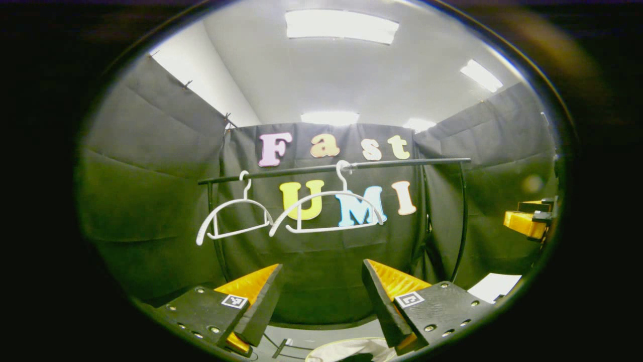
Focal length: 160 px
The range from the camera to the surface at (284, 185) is 4.0 ft.
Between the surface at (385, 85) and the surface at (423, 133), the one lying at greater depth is the surface at (385, 85).
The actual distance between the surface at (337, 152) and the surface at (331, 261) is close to 3.2 ft.
